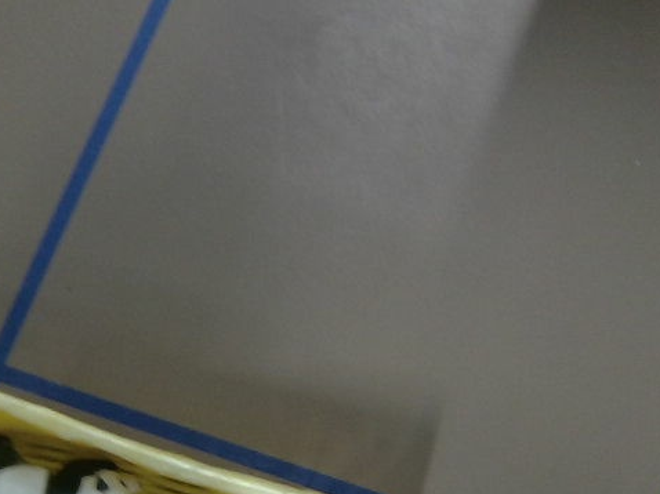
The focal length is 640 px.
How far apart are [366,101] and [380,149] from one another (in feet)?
0.10

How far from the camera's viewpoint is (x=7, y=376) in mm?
349

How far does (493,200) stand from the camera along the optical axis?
0.39 m

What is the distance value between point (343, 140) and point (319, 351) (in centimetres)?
12.6

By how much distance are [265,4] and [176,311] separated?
0.19 metres

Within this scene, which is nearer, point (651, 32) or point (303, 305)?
point (303, 305)

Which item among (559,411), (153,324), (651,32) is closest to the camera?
(153,324)

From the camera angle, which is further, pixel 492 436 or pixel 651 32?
pixel 651 32

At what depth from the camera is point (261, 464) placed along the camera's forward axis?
0.36 metres

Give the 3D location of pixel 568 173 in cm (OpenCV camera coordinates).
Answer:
(14.7, -4.6, 39.7)

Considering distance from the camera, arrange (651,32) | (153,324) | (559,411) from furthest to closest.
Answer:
(651,32), (559,411), (153,324)

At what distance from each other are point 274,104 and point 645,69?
9.31 inches

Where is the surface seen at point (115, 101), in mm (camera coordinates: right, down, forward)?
(-125, -85, 369)

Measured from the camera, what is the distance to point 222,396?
0.36 meters

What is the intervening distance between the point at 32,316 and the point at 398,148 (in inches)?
9.17

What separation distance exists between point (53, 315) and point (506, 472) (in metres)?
0.28

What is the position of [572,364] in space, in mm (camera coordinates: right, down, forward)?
(146, 71, 387)

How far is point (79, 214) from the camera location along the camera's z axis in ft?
1.19

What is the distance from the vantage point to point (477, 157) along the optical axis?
15.40 inches

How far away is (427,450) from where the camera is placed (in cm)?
37.3

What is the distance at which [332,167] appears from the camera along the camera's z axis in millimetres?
380

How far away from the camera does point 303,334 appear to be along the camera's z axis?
37.0 centimetres
